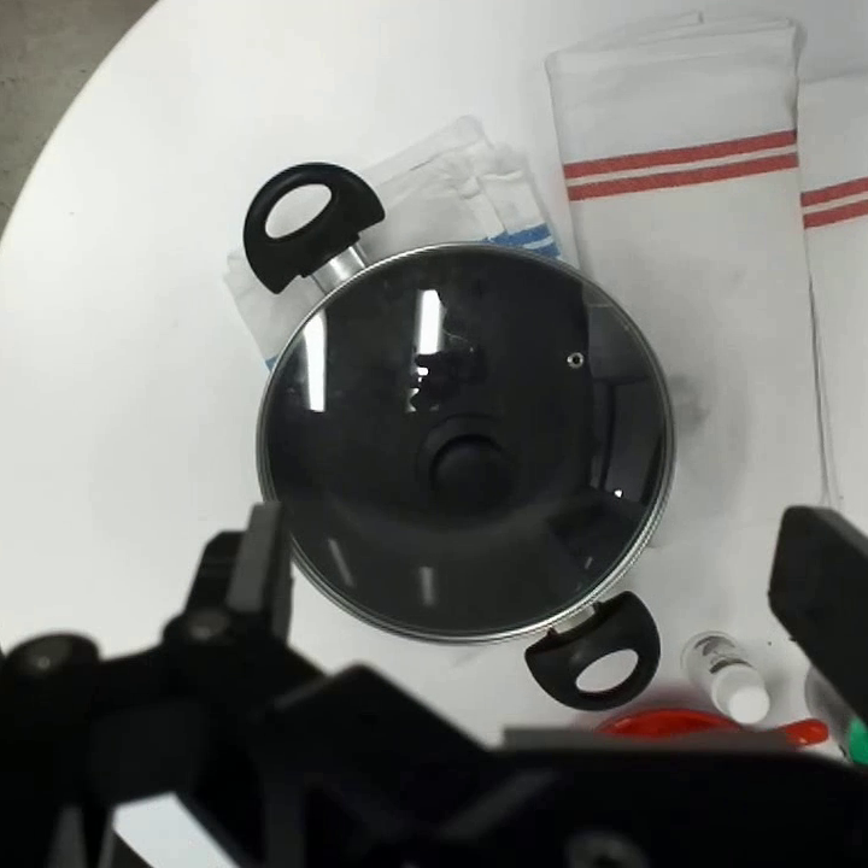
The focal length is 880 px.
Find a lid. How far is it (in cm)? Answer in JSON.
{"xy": [458, 556], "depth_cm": 56.1}
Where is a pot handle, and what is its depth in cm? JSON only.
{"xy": [336, 211], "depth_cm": 51.0}
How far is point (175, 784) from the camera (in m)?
0.118
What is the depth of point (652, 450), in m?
0.513
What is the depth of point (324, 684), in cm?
9.8
